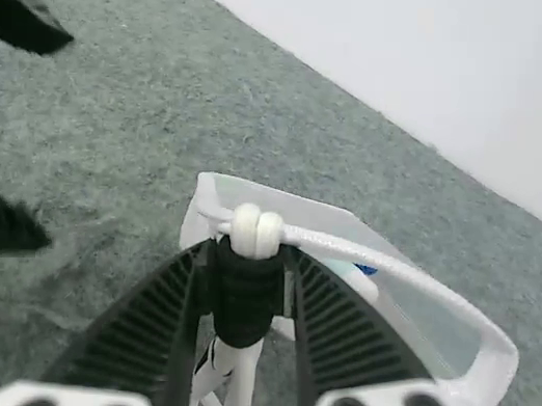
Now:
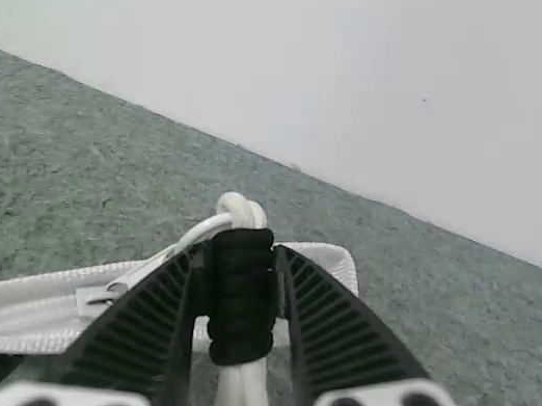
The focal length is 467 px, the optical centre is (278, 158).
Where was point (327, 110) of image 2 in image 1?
[484, 95]
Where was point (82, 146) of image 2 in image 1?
[234, 82]
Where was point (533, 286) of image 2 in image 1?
out of view
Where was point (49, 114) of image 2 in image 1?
[210, 46]
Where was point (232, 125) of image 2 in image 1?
[376, 89]
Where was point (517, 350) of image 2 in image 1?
out of view
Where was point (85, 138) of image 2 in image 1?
[238, 75]
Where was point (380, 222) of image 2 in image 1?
[513, 226]
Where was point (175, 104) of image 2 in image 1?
[325, 58]
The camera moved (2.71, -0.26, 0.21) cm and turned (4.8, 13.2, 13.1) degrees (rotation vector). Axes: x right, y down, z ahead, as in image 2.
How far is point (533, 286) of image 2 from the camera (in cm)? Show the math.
In image 1: out of view, so can't triangulate
Depth: about 51.4 cm
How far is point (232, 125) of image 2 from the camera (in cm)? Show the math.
In image 1: (376, 89)
Lens distortion: small
Corrected for the turn = (376, 89) rotated by (-4.8, -13.2, -13.1) degrees = (254, 122)
Disparity in x = 254 - 232 = 22 px
Pixels from centre = 254 - 278 = -24 px
Depth = (focal length * move right - pixels from centre * move ahead) / disparity = (467 * 2.71 - (-24) * 0.21) / 22 = (1265.57 - (-5.04)) / 22 = 1270.61 / 22 = 57.8 cm
